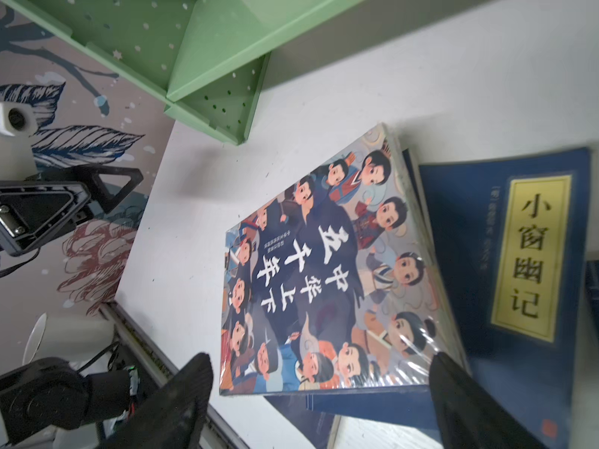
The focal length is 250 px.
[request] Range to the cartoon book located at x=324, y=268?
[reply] 205 millimetres
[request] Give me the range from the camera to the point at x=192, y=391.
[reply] 85 millimetres
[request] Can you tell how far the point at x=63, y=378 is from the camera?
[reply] 365 millimetres
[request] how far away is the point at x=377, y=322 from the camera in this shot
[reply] 162 millimetres
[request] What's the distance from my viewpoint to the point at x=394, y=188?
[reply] 176 millimetres
